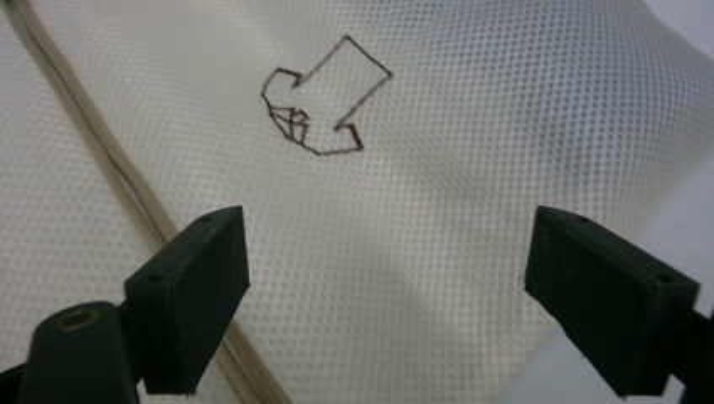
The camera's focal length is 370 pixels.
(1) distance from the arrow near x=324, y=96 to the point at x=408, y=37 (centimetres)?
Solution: That's roughly 5.3 cm.
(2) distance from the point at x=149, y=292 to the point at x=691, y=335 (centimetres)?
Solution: That's roughly 9.4 cm.
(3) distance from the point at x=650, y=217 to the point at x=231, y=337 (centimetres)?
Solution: That's roughly 19.7 cm.
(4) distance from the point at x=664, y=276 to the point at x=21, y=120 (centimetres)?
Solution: That's roughly 22.5 cm.
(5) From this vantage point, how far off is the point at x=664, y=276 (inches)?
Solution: It's about 2.5 in away.
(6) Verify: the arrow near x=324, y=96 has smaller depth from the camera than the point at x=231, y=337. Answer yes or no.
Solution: No.
